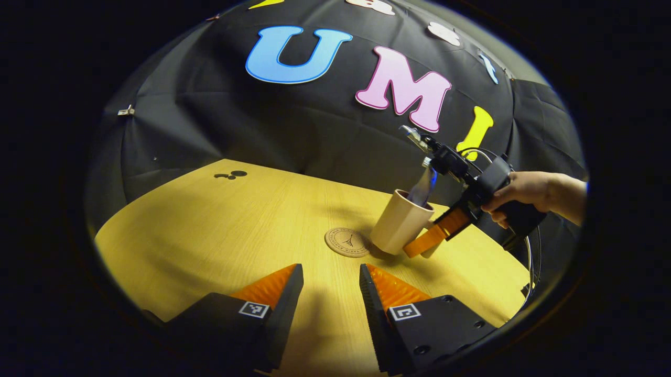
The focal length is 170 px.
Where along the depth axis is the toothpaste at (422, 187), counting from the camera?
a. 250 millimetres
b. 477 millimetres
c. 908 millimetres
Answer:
a
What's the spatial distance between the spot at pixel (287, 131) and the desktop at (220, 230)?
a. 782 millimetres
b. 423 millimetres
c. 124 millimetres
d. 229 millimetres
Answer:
b
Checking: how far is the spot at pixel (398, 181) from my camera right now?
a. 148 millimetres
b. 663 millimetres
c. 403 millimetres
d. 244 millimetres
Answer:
b
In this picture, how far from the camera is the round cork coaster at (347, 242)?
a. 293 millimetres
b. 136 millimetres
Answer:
a
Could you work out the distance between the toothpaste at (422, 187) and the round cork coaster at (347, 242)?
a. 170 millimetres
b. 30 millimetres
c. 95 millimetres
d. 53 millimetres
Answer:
a
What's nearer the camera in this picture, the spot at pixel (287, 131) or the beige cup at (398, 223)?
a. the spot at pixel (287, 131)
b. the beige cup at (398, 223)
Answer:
b
